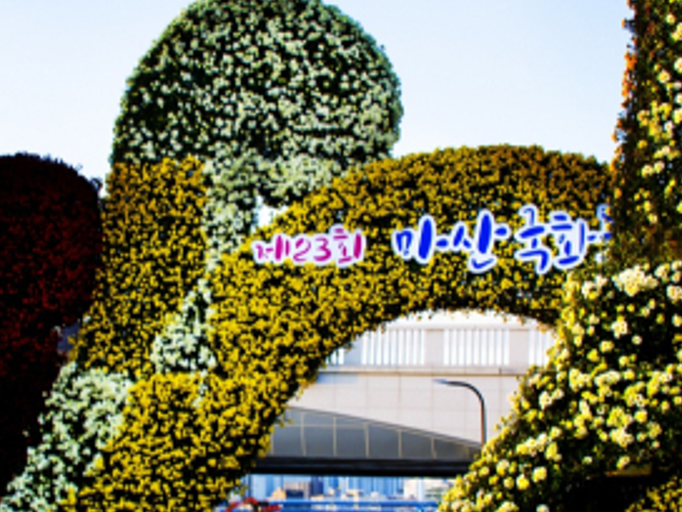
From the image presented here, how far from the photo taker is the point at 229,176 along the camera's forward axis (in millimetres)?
17051

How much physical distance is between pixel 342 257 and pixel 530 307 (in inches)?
95.8

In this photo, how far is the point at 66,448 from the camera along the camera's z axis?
1633cm

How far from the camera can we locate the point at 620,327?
24.1 feet

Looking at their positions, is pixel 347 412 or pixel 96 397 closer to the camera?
pixel 96 397

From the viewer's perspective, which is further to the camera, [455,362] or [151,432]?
[455,362]

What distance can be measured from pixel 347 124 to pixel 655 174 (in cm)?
1000

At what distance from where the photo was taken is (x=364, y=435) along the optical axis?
26.4 meters

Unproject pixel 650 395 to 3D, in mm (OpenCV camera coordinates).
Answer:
(1698, 770, 7211)

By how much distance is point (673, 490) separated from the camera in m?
17.7

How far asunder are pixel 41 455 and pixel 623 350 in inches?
424

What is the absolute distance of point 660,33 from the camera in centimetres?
793

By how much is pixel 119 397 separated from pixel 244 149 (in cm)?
374

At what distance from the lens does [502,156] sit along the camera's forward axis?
53.8ft

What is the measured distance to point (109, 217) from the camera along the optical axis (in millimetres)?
17213

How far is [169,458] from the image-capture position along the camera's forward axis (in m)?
16.1

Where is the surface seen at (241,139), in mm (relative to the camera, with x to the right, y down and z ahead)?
(-1343, -1576, 17217)

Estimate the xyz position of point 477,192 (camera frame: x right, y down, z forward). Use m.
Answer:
(1.71, -0.81, 16.36)

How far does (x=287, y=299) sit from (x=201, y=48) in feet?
12.1

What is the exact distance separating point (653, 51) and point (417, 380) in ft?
54.8

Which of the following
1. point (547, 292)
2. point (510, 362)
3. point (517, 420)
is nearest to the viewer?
point (517, 420)

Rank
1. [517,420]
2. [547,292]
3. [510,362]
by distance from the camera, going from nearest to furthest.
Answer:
[517,420] → [547,292] → [510,362]
